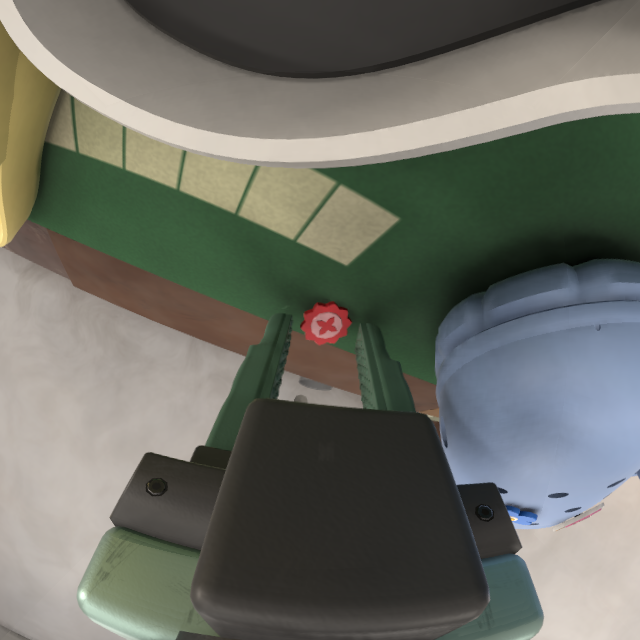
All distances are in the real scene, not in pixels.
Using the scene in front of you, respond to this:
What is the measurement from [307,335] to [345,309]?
0.025m

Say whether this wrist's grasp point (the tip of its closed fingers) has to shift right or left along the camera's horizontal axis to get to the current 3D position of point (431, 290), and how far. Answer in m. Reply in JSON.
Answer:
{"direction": "right", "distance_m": 0.048}

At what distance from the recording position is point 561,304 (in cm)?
7.8

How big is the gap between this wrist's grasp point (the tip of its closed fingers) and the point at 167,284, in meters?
0.104

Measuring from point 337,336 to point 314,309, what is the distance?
0.023 m

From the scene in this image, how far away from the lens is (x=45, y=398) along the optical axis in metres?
1.464

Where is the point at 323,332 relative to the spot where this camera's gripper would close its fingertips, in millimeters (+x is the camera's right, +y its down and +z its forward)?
(-1, 0, 1)

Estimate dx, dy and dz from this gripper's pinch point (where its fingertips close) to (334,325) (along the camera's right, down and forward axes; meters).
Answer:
(0.005, -0.004, 0.000)

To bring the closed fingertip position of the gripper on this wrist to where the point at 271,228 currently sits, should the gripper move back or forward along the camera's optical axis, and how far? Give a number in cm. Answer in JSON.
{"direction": "back", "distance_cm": 4.7}

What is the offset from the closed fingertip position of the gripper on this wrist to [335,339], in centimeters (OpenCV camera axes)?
(0.6, 0.4, 0.6)

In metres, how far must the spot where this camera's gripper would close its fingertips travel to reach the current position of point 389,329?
0.038

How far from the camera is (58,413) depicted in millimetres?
1482

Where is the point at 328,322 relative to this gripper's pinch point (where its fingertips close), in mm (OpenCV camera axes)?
(2, -5, -2)

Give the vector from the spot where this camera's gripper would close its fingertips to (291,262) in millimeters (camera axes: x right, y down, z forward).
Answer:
(-15, -32, -29)

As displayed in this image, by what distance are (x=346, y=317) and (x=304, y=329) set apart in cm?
2.3

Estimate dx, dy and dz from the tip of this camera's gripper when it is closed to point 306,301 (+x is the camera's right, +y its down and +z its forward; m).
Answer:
(-0.010, -0.017, 0.000)

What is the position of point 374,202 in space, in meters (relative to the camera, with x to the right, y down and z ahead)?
(0.018, -0.039, 0.100)

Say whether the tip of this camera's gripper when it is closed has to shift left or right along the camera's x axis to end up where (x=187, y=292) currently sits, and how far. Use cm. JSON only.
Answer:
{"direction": "left", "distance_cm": 8.6}

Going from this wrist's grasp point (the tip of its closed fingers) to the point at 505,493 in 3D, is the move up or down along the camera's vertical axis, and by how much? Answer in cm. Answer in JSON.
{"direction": "down", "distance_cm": 7.1}

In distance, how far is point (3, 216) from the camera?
0.278 ft
